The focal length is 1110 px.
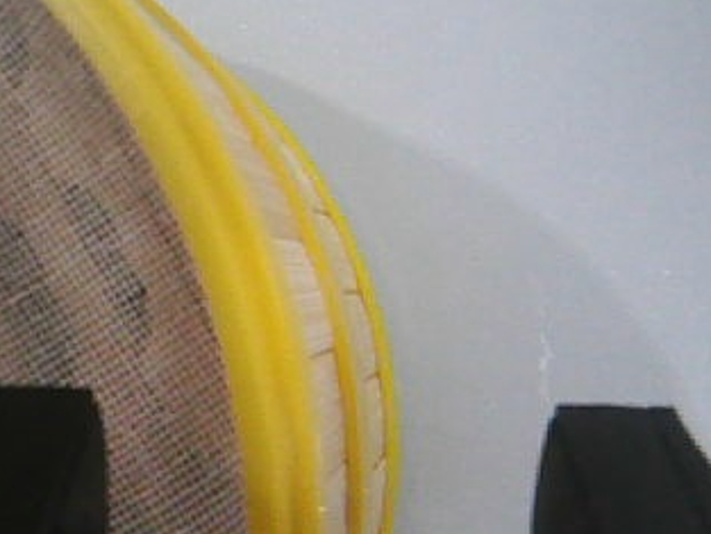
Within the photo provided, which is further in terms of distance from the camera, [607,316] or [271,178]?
[607,316]

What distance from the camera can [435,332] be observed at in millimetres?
251

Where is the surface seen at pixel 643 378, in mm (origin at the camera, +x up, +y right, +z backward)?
(-24, 63, -246)

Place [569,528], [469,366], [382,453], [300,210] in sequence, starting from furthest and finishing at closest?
[469,366], [382,453], [300,210], [569,528]

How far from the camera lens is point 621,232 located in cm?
24.7

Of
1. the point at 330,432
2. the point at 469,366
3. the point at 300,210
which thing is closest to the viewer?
the point at 330,432

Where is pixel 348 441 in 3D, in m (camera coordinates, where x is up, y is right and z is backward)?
(-0.026, -0.001, -0.170)

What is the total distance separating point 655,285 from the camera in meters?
0.246

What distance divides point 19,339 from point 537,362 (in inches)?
4.77

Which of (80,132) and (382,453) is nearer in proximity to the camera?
(80,132)

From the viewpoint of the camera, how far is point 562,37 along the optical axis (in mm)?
250

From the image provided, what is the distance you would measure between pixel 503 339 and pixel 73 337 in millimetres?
111

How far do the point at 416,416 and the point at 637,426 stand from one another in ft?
0.474

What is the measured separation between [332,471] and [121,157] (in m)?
0.054

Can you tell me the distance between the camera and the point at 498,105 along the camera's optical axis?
9.88 inches

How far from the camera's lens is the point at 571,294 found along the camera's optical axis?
9.77 inches

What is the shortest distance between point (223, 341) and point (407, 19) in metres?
0.142

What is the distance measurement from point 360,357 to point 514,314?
5.1 cm

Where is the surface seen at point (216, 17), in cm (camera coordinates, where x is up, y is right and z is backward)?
(5.9, -3.3, -25.8)

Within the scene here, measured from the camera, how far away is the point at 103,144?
0.528ft

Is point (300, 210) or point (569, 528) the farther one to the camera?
point (300, 210)

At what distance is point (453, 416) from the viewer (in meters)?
0.250

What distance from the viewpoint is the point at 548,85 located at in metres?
0.250
